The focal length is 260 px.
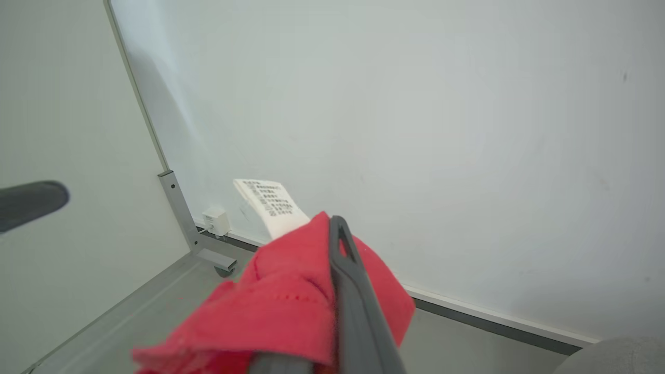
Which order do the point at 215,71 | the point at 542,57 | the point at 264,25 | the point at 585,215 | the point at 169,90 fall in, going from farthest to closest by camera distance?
the point at 169,90 → the point at 215,71 → the point at 264,25 → the point at 585,215 → the point at 542,57

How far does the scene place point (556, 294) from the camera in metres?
0.520

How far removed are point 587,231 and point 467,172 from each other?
23.7 centimetres

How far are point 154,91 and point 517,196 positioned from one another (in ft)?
3.562

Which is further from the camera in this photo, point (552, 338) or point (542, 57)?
point (552, 338)

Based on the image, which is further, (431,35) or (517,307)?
(517,307)

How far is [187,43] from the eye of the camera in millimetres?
667

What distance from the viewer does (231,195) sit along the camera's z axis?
889 mm

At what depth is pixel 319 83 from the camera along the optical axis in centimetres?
55.2

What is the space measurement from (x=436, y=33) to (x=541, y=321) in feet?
2.170

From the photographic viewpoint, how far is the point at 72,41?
523mm

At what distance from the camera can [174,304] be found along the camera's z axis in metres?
0.812

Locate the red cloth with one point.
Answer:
(280, 306)

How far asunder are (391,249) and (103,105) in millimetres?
821

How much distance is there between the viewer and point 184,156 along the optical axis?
0.926 metres

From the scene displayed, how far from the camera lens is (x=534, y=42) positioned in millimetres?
357

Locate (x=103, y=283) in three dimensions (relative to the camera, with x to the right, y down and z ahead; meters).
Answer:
(-0.632, 0.208, 0.673)

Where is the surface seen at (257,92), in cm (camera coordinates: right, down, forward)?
(-18.9, -29.8, 63.9)
